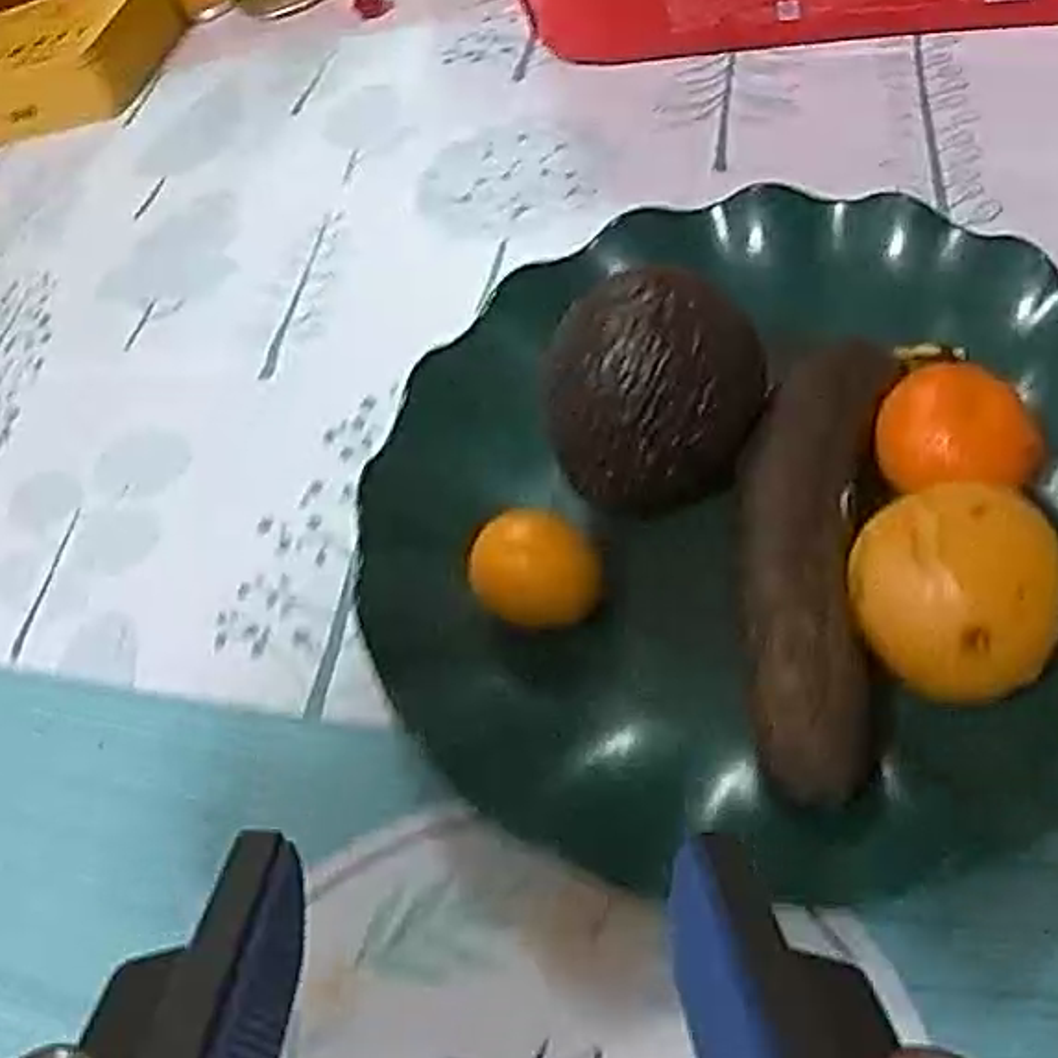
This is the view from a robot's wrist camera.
- Suppose the image is mirrored across its vertical midline. Is the dark brown banana then left or right of centre?
[A] left [B] right
- A
- A scan reads the image's pixels row by row starting from the bottom. Which does it reach first, the avocado or the dark brown banana?
[A] the avocado [B] the dark brown banana
- B
- Viewing this photo on a small screen that starts at the top and scrolls down, which of the avocado or the dark brown banana comes into view first?
[A] the avocado [B] the dark brown banana
- A
- Stitching this image onto the right end of a panorama, would the dark brown banana sit nearer the stitch line than the far edge?
[A] yes [B] no
- B
